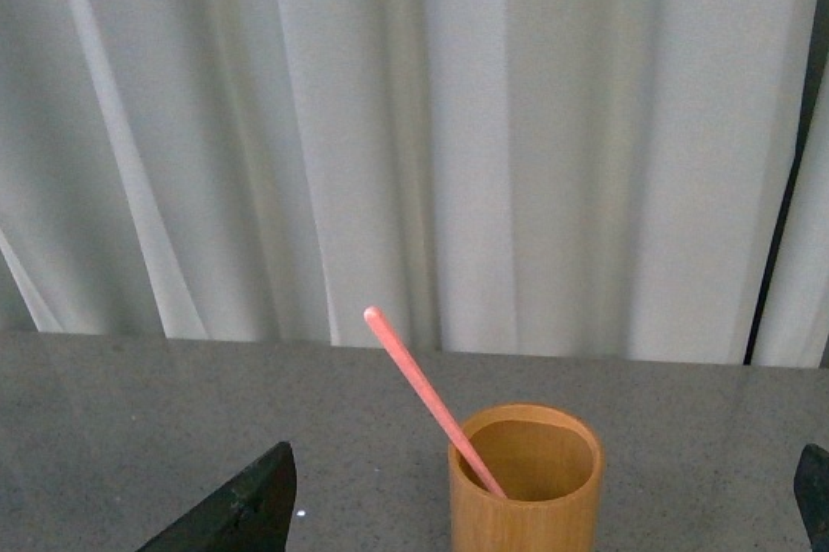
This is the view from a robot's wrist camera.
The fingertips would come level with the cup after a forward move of 5 inches.
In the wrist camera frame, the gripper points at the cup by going down.
